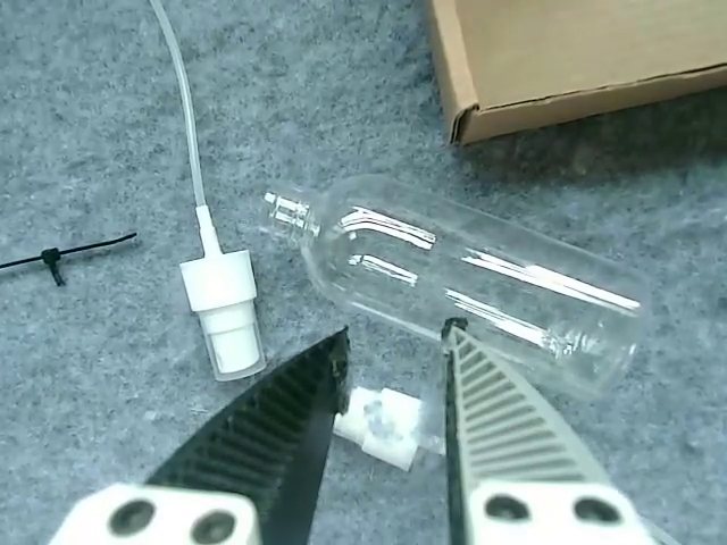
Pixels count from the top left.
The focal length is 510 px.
A person faces the camera. To push the long thin tube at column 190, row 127 toward the bottle at column 407, row 256, which way should they slide it, their right or left?
(A) right
(B) left
B
If you numbered the bottle at column 407, row 256 and the long thin tube from left to right, which would get number 1: the bottle at column 407, row 256 or the long thin tube?
(A) the bottle
(B) the long thin tube
B
Is the box at column 520, row 65 less or more of a hazard to an arm working on the right side of the view than to one on the left?
(A) less
(B) more
B
